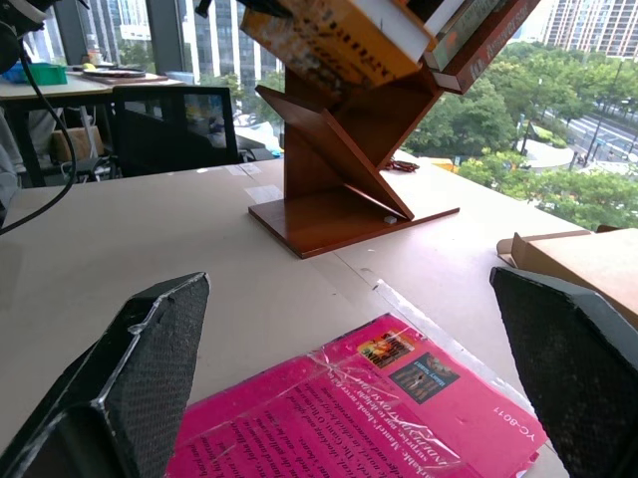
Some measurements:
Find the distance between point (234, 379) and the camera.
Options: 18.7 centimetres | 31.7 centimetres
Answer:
31.7 centimetres
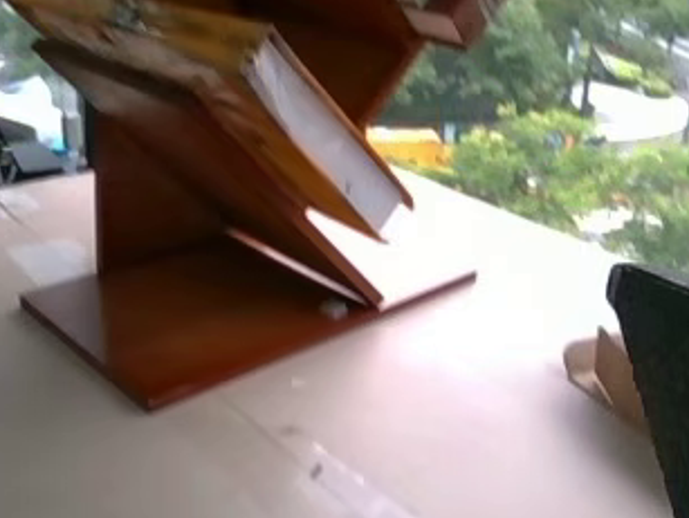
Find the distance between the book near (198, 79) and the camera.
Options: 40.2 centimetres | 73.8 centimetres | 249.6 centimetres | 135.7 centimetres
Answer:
40.2 centimetres
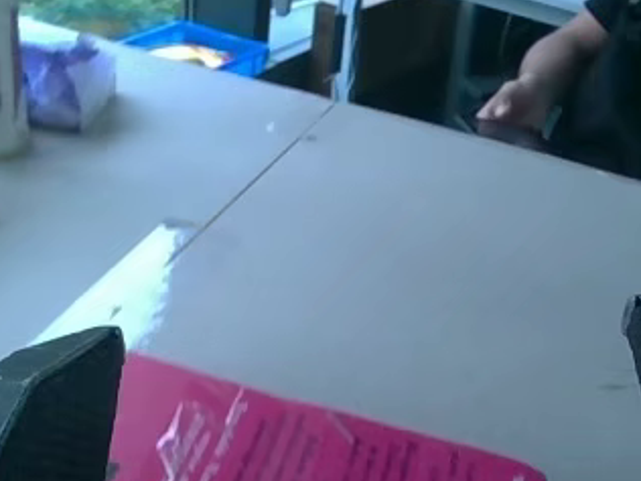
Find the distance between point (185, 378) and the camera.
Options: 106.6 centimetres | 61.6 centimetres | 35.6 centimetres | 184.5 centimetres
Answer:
35.6 centimetres
